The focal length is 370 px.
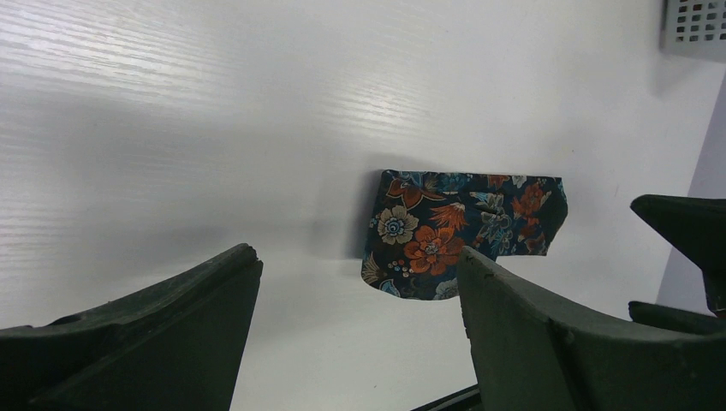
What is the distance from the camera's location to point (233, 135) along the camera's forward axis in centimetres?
18.3

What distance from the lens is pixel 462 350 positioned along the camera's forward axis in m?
0.345

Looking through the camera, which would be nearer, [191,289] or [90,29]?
[191,289]

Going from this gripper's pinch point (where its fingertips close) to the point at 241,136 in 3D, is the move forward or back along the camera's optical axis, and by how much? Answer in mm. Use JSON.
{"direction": "forward", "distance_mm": 36}

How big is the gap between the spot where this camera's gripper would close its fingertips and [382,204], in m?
0.083

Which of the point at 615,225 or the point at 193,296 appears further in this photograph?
the point at 615,225

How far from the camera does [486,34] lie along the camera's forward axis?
0.269m

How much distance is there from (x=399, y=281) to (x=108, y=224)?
158mm

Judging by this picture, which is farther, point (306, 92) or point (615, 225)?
point (615, 225)

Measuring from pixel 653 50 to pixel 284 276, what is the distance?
49.9cm

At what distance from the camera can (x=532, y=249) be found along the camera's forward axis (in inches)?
13.55

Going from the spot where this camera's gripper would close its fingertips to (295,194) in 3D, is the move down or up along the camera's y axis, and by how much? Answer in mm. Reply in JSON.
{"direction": "up", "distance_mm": 25}

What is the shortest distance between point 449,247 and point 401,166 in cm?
6.3

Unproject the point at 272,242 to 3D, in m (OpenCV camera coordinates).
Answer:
(-0.054, 0.018, 0.209)

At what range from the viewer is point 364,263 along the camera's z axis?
232 mm

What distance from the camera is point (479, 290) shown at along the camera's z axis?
0.115 m

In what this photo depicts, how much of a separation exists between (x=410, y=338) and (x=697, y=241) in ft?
0.706

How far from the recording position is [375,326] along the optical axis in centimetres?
27.1

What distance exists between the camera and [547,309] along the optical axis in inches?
3.23

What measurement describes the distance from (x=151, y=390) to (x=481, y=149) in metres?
0.270

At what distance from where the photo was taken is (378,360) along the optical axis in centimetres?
28.2

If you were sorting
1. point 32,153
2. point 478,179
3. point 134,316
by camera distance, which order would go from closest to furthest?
point 134,316 → point 32,153 → point 478,179

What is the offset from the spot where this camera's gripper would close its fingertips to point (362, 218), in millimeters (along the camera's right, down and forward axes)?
(1, -11, 92)

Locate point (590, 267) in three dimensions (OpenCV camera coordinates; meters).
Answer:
(0.284, 0.074, 0.471)

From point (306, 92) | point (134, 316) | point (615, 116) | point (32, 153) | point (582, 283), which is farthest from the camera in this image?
point (582, 283)

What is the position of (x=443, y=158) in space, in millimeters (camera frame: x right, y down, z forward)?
(55, -37, 272)

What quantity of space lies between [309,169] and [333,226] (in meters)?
0.040
